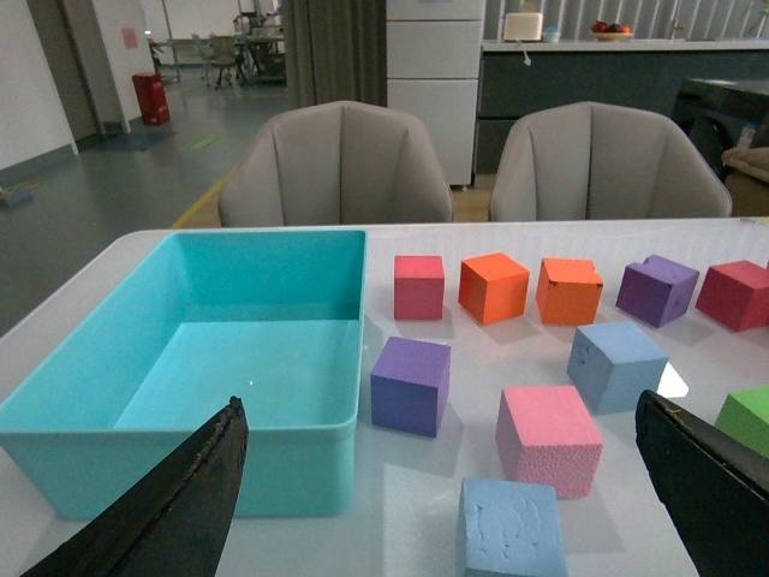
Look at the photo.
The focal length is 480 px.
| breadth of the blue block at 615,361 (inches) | 3 |
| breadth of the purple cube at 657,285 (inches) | 3 |
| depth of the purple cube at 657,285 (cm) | 54 |
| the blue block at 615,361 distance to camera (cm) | 41 |
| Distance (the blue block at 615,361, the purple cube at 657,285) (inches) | 7 |
